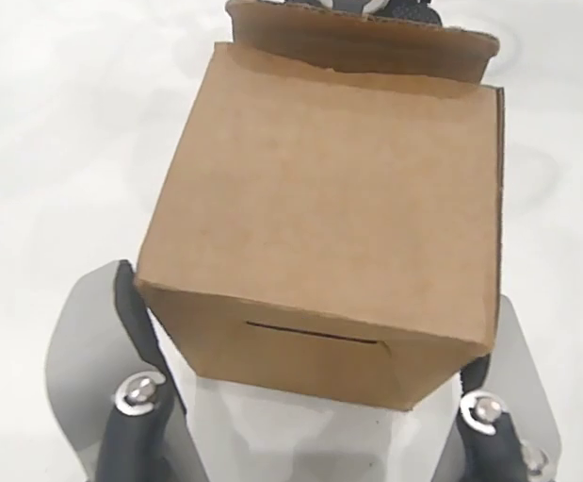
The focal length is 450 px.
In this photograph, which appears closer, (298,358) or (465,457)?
(465,457)

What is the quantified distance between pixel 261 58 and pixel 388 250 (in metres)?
0.068

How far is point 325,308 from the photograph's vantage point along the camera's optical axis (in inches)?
3.63

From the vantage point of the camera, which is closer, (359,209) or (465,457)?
(465,457)

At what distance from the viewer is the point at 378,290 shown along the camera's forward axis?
9.4 centimetres

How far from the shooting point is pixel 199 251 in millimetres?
97

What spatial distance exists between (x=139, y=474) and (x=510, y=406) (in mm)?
70

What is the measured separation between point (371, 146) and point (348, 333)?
0.158 ft

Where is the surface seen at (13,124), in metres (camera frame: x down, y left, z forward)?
(-0.059, 0.143, 0.244)

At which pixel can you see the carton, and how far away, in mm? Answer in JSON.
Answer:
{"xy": [328, 234], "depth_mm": 101}

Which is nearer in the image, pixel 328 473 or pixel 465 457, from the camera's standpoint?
pixel 465 457

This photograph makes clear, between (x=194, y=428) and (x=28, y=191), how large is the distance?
141 millimetres

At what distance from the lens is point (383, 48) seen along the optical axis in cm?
12.1

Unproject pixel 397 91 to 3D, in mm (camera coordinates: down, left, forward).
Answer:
(-40, -29, 125)

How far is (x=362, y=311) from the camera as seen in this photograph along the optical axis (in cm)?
9.2

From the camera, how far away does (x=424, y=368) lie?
109 millimetres

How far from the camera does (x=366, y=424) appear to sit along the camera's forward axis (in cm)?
15.3

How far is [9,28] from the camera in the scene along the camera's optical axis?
295mm
